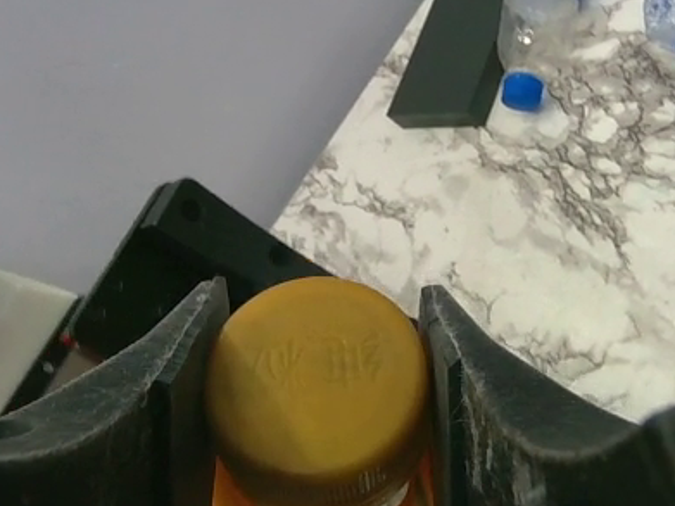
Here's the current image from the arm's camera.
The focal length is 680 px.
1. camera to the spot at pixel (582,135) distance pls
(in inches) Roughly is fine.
approx. 19 inches
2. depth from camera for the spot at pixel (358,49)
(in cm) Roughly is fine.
approx. 74 centimetres
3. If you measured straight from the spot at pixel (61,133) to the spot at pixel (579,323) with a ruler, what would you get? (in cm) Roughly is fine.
approx. 49 centimetres
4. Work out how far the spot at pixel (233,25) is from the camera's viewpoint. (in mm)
approx. 664 millimetres
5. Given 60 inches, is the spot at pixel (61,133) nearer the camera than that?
yes
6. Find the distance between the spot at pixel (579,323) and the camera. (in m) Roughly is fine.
approx. 0.42 metres
